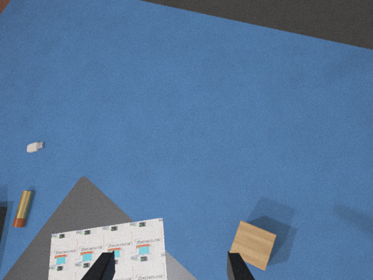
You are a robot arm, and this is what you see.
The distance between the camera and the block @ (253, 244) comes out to 32.3 centimeters.
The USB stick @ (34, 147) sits 54.5 centimeters from the camera.
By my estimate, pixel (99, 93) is 55.5 centimeters from the camera.
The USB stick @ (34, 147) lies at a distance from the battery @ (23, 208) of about 12.4 centimeters.
